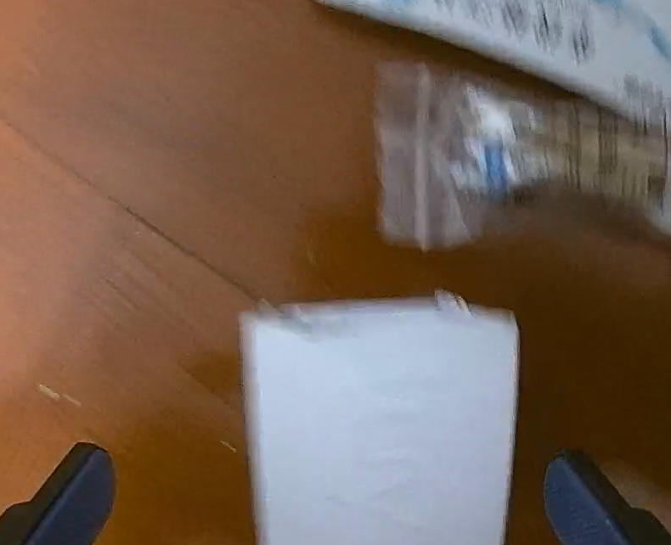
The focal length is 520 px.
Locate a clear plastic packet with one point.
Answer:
(555, 160)

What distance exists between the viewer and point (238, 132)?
126mm

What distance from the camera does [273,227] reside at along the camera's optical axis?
12.6 cm

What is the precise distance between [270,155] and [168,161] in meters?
0.03

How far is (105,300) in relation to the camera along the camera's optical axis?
0.13 metres

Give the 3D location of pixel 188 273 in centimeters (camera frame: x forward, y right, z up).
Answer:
(12.7, -3.7, 0.0)

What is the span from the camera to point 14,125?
0.416 ft

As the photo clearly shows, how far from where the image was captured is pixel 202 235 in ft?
0.42

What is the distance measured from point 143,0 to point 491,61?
96 mm

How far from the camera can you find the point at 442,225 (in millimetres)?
125

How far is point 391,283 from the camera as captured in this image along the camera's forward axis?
12.6 cm

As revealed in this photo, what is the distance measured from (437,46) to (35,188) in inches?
4.55

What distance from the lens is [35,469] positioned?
0.425 feet

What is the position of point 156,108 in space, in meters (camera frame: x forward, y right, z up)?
(0.126, -0.046, 0.043)

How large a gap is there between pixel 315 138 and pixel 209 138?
2.7cm
